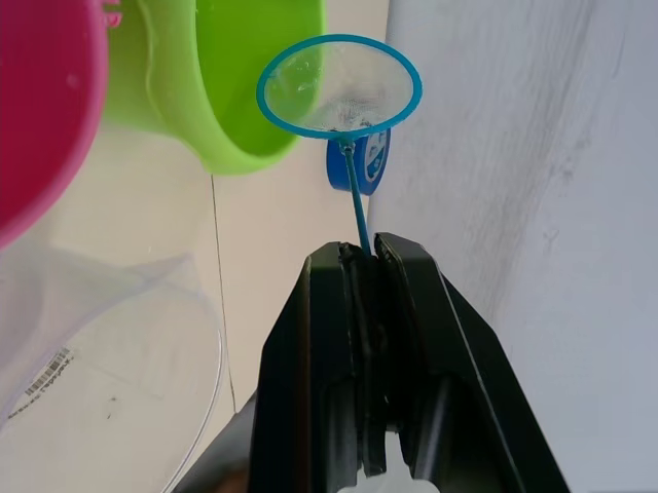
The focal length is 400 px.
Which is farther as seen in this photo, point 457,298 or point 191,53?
point 191,53

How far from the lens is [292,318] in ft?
0.218

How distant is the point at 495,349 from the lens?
6.2cm

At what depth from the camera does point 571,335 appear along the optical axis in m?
0.670

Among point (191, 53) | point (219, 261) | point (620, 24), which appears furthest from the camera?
point (620, 24)

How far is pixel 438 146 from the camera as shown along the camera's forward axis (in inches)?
26.20

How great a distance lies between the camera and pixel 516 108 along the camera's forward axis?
1.960 feet

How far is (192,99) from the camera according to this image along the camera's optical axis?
0.521 ft

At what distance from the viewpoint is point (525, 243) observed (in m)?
0.660

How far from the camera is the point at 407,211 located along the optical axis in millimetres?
727

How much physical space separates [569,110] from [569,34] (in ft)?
0.325

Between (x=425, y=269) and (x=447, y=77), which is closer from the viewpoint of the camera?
(x=425, y=269)

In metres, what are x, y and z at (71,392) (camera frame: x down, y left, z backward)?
(0.092, 0.159, -0.244)

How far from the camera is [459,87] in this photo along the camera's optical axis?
62.1cm

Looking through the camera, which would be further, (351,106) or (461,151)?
(461,151)

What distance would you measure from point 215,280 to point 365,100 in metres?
0.226

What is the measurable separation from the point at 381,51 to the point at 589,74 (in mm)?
486

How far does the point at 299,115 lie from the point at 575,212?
0.579 meters

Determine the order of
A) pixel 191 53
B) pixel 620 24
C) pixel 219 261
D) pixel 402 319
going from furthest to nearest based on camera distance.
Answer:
pixel 620 24, pixel 219 261, pixel 191 53, pixel 402 319

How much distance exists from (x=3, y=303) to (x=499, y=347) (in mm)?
225

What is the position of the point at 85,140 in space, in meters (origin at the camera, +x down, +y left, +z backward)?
(-0.031, 0.073, -0.120)

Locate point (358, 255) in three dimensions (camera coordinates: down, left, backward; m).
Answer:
(0.002, -0.006, -0.082)

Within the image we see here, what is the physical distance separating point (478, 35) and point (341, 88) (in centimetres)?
50.8
